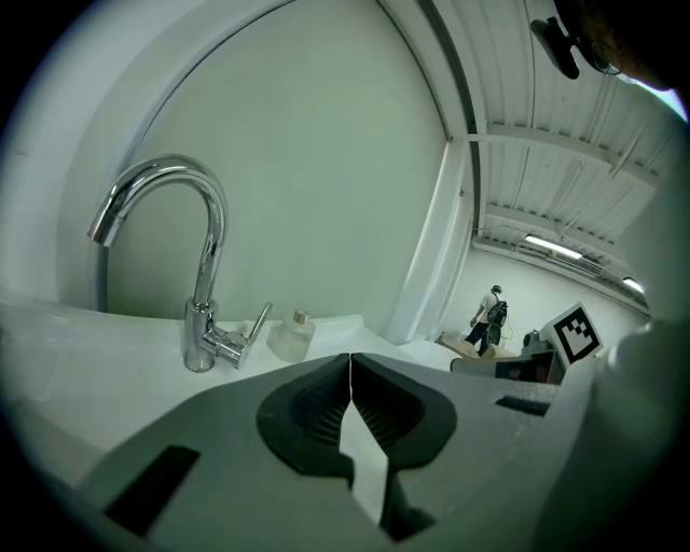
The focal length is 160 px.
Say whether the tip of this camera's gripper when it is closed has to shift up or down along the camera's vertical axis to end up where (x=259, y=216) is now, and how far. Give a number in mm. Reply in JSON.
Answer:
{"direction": "up", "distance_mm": 207}

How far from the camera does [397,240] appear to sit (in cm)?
98.6

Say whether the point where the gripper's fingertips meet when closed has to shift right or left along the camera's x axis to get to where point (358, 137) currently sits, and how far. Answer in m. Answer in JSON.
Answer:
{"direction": "right", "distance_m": 0.038}

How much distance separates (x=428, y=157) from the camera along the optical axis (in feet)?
3.327

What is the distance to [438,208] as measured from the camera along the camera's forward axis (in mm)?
1263

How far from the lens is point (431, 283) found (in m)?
1.283

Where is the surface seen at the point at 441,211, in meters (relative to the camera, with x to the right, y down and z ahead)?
(0.824, -0.554, 1.246)

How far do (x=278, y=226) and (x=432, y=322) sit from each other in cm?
224.0

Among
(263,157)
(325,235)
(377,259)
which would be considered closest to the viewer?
(263,157)

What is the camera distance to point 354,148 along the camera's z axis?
519 mm

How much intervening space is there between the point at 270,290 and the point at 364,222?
0.479 meters

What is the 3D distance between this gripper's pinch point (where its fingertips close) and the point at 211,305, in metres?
0.203

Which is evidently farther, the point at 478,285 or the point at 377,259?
the point at 478,285

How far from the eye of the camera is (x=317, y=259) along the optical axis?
0.565 meters

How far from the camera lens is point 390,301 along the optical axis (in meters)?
1.197

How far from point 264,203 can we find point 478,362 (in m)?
0.525

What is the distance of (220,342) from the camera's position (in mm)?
178

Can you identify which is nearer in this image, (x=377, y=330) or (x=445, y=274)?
(x=377, y=330)

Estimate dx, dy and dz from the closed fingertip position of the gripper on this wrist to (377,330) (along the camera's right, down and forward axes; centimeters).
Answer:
(23.1, 36.4, 108.0)

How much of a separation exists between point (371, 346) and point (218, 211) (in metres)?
0.515

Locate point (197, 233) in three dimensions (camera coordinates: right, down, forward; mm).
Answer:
(-328, -93, 281)

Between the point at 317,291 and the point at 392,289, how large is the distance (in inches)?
27.88

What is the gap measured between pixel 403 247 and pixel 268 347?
1.014 metres

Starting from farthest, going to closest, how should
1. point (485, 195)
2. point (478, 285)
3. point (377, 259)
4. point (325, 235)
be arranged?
1. point (478, 285)
2. point (485, 195)
3. point (377, 259)
4. point (325, 235)

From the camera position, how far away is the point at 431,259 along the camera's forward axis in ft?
4.106

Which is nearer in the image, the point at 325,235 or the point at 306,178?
the point at 306,178

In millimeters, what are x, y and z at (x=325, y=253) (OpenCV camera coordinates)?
(-77, -79, 583)
